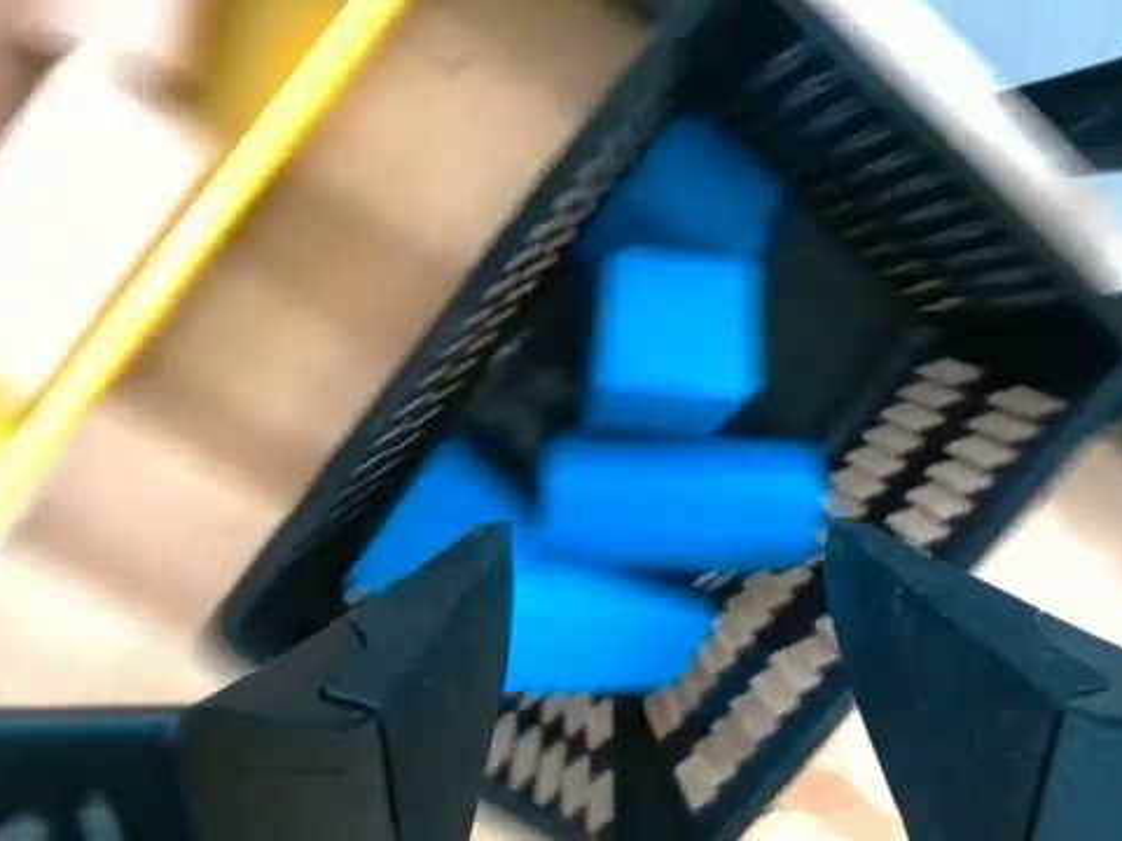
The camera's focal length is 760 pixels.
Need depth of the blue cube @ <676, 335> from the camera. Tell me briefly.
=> The blue cube @ <676, 335> sits about 5.8 inches away.
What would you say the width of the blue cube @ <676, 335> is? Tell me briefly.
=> That'd be about 1.3 inches.
